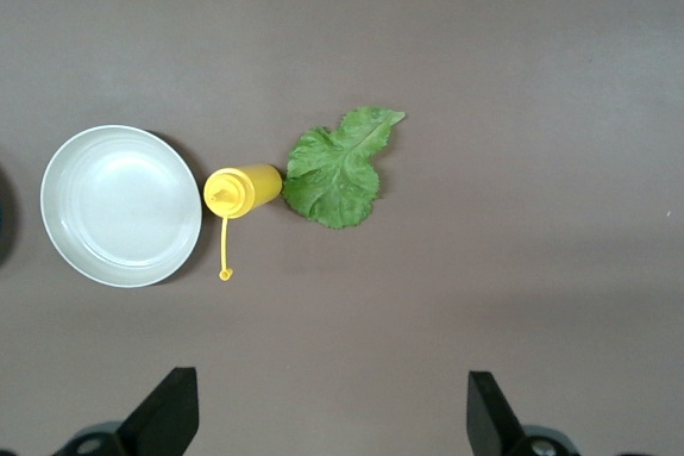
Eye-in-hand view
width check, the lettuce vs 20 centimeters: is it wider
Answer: No
